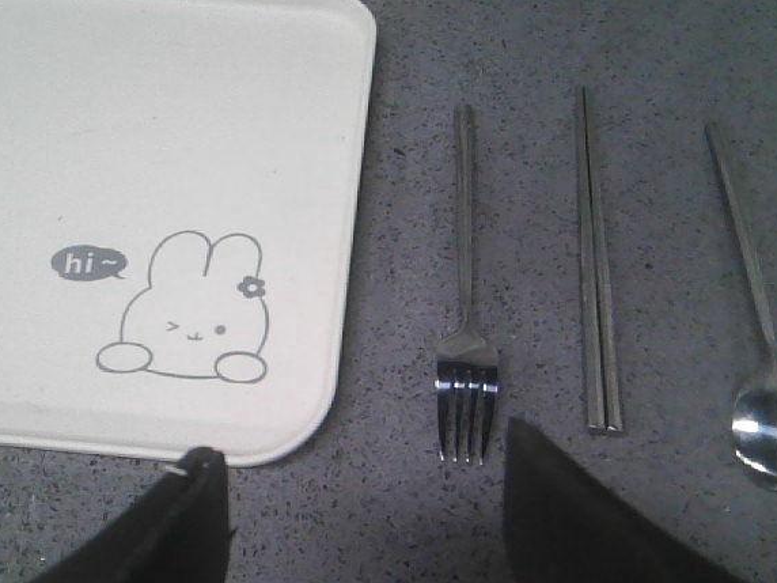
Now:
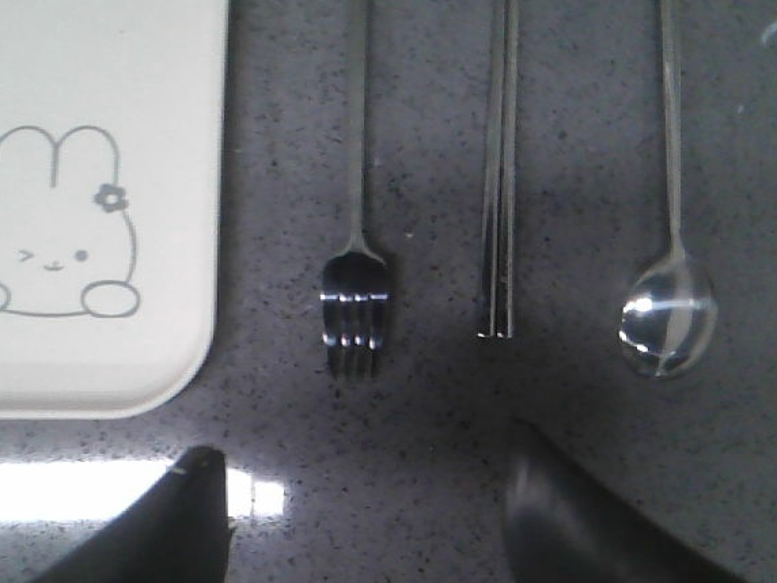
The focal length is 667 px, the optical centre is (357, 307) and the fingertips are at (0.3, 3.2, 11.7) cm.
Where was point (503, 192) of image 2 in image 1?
[600, 301]
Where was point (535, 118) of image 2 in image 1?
[623, 251]
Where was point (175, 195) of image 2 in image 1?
[306, 288]
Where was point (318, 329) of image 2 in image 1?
[428, 411]
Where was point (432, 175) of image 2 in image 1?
[532, 289]
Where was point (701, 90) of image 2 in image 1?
[770, 238]
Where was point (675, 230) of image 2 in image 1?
[772, 342]
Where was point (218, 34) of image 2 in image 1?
[351, 176]
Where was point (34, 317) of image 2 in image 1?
[171, 377]
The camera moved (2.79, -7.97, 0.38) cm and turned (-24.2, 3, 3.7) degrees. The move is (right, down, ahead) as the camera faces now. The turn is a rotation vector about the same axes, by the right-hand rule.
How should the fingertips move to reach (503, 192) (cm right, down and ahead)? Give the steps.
Same point in image 1: (600, 301)
Lens distortion: small
Without the rotation = (600, 301) rotated by (24.2, -3, -3.7) degrees = (573, -14)
Parallax in y = -14 − 192 = -206 px
Pixels from centre = -14 − 307 = -321 px
Depth = (focal length × move down − pixels from centre × move ahead) / parallax = (667 × (-7.97) − (-321) × 0.38) / (-206) = (-5315.99 − (-121.98)) / (-206) = -5194.01 / (-206) = 25.2 cm
Right of the camera = (x − centre x) × depth / focal length = (503 − 357) × 25.2 / 667 = 5.5 cm
Down from the camera = (y − centre y) × depth / focal length = (192 − 307) × 25.2 / 667 = -4.3 cm
Offset = (right, down, depth) − fingertips = (5.5, -4.3, 25.2) − (0.3, 3.2, 11.7) = (5.2, -7.5, 13.5) cm
Between the fingers? no
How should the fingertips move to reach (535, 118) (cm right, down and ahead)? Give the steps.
Same point in image 1: (623, 251)
Lens distortion: small
Without the rotation = (623, 251) rotated by (24.2, -3, -3.7) degrees = (603, -77)
Parallax in y = -77 − 118 = -195 px
Pixels from centre = -77 − 307 = -384 px
Depth = (focal length × move down − pixels from centre × move ahead) / parallax = (667 × (-7.97) − (-384) × 0.38) / (-195) = (-5315.99 − (-145.92)) / (-195) = -5170.07 / (-195) = 26.5 cm
Right of the camera = (x − centre x) × depth / focal length = (535 − 357) × 26.5 / 667 = 7.1 cm
Down from the camera = (y − centre y) × depth / focal length = (118 − 307) × 26.5 / 667 = -7.5 cm
Offset = (right, down, depth) − fingertips = (7.1, -7.5, 26.5) − (0.3, 3.2, 11.7) = (6.8, -10.7, 14.8) cm
Between the fingers? no
